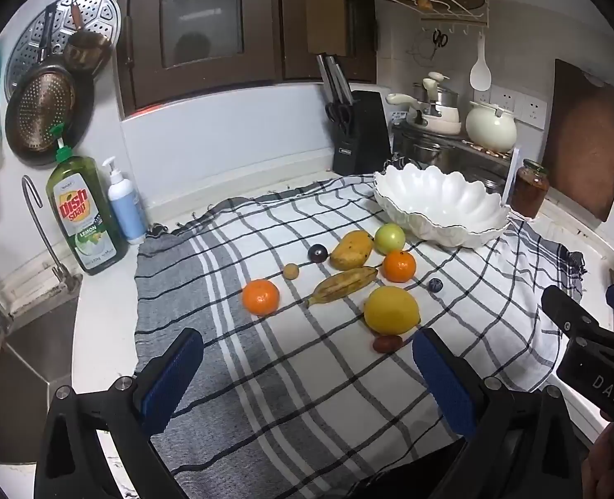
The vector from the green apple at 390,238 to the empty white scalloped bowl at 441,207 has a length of 0.237 m.
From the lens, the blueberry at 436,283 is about 0.312 m away.
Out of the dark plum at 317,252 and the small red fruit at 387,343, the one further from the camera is the dark plum.
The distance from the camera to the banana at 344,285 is 0.309 m.
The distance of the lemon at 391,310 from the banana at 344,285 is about 0.077 m.
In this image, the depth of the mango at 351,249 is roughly 0.351 m.
